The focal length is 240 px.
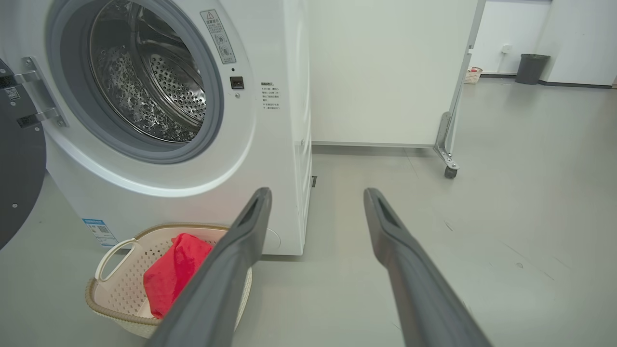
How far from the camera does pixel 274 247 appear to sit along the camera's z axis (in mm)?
642

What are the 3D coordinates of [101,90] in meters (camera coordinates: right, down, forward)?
(-0.467, -0.230, 0.519)

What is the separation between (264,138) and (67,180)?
0.511 meters

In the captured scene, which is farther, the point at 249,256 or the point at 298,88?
the point at 298,88

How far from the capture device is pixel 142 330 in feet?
1.478

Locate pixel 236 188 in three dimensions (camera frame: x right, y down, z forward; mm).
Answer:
(-158, -7, 528)

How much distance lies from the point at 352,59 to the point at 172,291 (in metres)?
0.999

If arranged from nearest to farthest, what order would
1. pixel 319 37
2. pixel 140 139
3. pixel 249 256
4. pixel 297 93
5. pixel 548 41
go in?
1. pixel 249 256
2. pixel 297 93
3. pixel 140 139
4. pixel 319 37
5. pixel 548 41

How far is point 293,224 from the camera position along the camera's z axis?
58.9cm

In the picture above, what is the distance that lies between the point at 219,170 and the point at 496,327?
0.720 m

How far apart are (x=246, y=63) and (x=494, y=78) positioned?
3.851 meters

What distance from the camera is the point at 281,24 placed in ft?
1.178

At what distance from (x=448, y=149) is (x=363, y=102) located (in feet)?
1.565

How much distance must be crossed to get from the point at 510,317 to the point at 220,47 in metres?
0.835

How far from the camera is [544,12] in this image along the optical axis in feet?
8.535

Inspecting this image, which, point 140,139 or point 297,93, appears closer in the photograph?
point 297,93

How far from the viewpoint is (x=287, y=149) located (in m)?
0.469

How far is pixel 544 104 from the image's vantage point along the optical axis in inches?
75.02

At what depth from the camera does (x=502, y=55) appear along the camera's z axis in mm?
2954

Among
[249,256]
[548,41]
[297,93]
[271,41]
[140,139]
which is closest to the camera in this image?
[249,256]

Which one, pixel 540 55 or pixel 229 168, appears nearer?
pixel 229 168

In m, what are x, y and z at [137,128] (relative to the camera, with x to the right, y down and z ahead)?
(-0.420, -0.155, 0.574)

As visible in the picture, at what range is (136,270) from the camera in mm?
547
